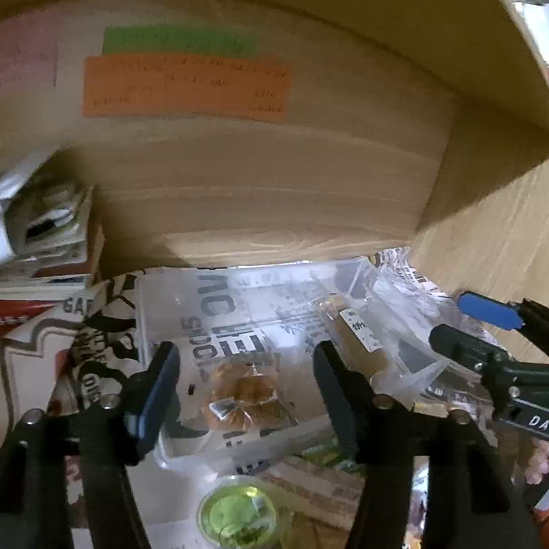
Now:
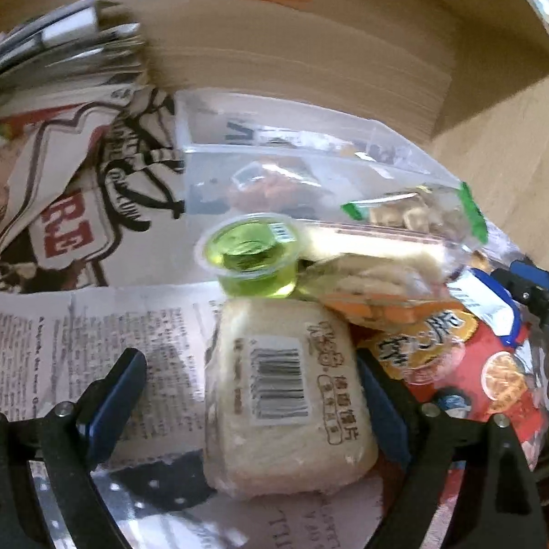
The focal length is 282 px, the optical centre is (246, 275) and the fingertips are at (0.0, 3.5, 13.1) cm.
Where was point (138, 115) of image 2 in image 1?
[98, 311]
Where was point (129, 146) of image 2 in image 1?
[96, 342]
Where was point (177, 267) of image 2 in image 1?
[172, 503]
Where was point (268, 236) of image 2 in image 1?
[253, 516]
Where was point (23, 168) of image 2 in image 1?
out of view
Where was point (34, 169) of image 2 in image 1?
[8, 389]
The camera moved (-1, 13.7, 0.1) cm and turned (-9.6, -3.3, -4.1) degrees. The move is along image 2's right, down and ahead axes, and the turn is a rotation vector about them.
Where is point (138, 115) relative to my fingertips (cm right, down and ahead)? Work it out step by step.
Match in image 1: (98, 311)
Lens distortion: too large to triangulate
Depth by eye ≈ 22.5 cm
Right of the camera ≈ -10.5 cm
Down from the camera ≈ -15.3 cm
Offset = (right, down, depth) - fingertips = (-10.5, -15.3, 22.5) - (0.0, 3.5, 13.1) = (-10.5, -18.8, 9.4) cm
Would the fingertips close on that exact spot? no
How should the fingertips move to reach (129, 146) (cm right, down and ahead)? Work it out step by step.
Match in image 1: (96, 342)
Lens distortion: too large to triangulate
Depth by eye ≈ 23.7 cm
Right of the camera ≈ -11.5 cm
Down from the camera ≈ -12.5 cm
Offset = (right, down, depth) - fingertips = (-11.5, -12.5, 23.7) - (0.0, 3.5, 13.1) = (-11.5, -16.0, 10.6) cm
Would the fingertips close on that exact spot? no
